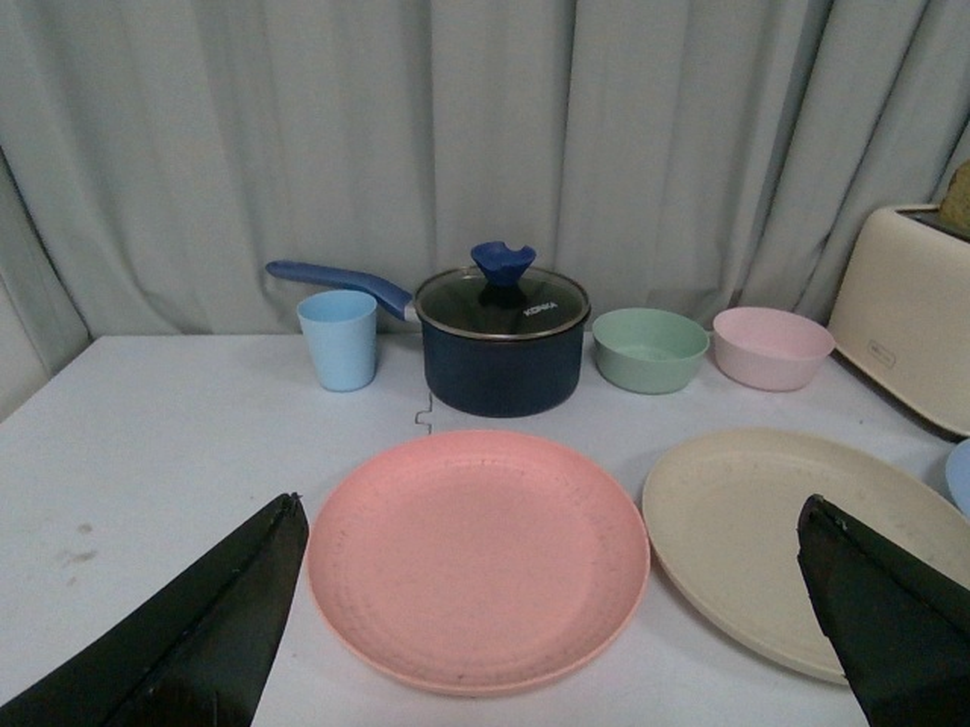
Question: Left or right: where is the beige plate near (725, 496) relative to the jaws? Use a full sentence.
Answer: To center on the beige plate near (725, 496), the arm must translate right.

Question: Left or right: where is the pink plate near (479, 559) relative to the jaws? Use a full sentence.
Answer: To center on the pink plate near (479, 559), the arm must translate left.

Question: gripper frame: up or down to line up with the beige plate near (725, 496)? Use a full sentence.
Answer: In the gripper frame, the vertical direction toward the beige plate near (725, 496) is down.

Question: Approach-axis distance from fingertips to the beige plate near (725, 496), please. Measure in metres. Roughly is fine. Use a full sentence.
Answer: The fingertips would draw even with the beige plate near (725, 496) after a forward move of 0.28 metres.

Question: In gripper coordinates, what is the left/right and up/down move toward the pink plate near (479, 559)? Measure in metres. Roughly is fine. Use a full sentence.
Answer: The in-plane displacement from the gripper axis to the pink plate near (479, 559) amounts to 0.01 metres left and 0.25 metres down.

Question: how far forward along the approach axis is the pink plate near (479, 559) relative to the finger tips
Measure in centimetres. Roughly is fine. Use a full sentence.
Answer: The approach-axis offset between the TCP and the pink plate near (479, 559) is 22 centimetres.

